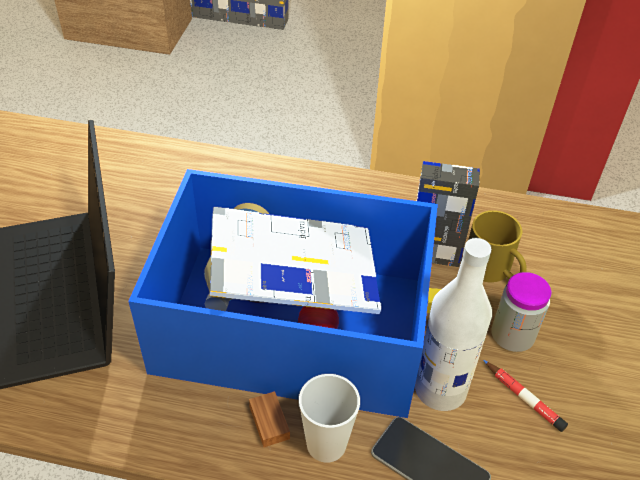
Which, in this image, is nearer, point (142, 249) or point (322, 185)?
point (142, 249)

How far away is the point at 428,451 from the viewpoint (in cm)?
102.2

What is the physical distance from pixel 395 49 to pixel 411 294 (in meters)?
1.344

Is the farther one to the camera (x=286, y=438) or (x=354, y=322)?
(x=354, y=322)

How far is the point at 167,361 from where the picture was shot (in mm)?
1068

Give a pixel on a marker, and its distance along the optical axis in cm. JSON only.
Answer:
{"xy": [528, 397], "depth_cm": 107.6}

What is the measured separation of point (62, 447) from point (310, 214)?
48.2cm

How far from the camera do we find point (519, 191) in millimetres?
2674

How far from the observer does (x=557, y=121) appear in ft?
8.232

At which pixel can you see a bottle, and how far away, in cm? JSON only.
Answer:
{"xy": [455, 333], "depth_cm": 94.2}

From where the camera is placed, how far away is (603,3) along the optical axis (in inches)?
86.23

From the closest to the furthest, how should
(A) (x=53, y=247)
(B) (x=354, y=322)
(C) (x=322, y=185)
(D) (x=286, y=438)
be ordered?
(D) (x=286, y=438) → (B) (x=354, y=322) → (A) (x=53, y=247) → (C) (x=322, y=185)

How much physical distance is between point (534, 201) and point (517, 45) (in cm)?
105.6

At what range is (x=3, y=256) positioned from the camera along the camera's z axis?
123.4cm

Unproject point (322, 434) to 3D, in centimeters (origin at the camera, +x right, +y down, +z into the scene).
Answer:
(0.3, 24.2, 94.5)

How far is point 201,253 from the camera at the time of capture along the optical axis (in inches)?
49.65

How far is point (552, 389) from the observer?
3.619 feet

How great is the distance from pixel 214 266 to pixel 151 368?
198mm

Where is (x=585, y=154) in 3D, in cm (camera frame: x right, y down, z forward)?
(90.1, -29.0, 258.0)
